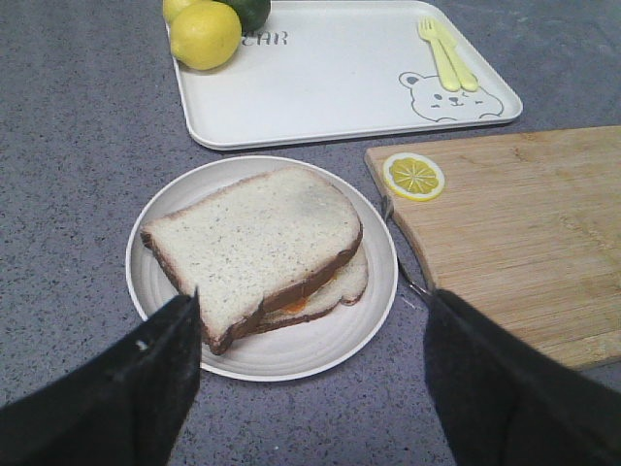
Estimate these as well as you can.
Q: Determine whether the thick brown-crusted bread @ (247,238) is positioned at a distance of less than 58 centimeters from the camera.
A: yes
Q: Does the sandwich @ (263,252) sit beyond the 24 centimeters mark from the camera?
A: yes
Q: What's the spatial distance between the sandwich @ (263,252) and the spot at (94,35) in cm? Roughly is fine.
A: 38
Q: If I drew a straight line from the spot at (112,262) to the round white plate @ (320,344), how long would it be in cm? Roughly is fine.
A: 17
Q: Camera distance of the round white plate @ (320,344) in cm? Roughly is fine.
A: 33
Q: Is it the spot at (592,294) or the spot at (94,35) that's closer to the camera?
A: spot at (592,294)
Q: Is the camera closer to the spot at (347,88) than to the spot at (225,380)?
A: no
